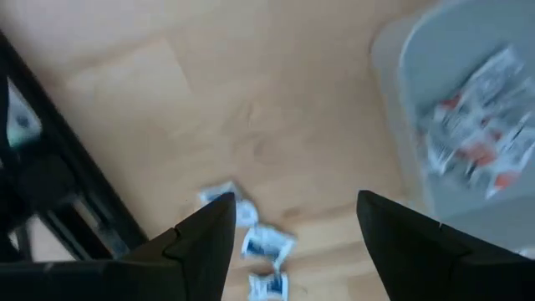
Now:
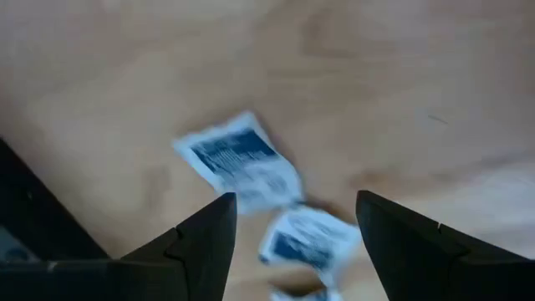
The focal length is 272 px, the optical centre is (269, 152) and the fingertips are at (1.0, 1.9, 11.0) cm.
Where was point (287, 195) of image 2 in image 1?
[252, 219]
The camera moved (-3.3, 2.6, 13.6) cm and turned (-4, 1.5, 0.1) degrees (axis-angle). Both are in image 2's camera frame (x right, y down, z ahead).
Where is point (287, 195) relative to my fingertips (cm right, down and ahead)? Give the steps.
Match in image 1: (252, 219)
Lens distortion: small
Corrected for the turn = (252, 219) rotated by (4, -1.5, -0.1) degrees = (245, 199)
Disparity in x = 245 - 287 = -42 px
Pixels from centre = 245 - 269 = -24 px
Depth = (focal length * move right - pixels from centre * move ahead) / disparity = (272 * (-3.3) - (-24) * 13.6) / (-42) = (-897.6 - (-326.4)) / (-42) = -571.2 / (-42) = 13.6 cm
Right of the camera = (x - centre x) * depth / focal length = (287 - 269) * 13.6 / 272 = 0.9 cm
Down from the camera = (y - centre y) * depth / focal length = (195 - 152) * 13.6 / 272 = 2.1 cm
From the fingertips = (right, down, depth) - fingertips = (0.9, 2.1, 13.6) - (1.0, 1.9, 11.0) = (-0.1, 0.2, 2.6) cm
Between the fingers? no
